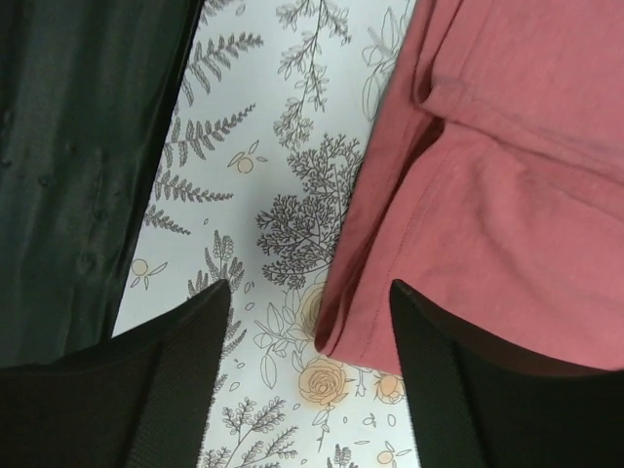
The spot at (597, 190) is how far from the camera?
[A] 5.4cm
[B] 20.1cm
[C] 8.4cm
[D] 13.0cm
B
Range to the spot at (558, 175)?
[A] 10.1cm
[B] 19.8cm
B
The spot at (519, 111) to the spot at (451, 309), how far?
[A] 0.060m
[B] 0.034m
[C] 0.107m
C
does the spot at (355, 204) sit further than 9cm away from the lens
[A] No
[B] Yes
B
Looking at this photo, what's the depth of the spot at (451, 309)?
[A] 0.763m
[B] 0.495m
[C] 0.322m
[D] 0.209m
D
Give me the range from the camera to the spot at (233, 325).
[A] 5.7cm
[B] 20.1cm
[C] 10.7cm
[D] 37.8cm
B
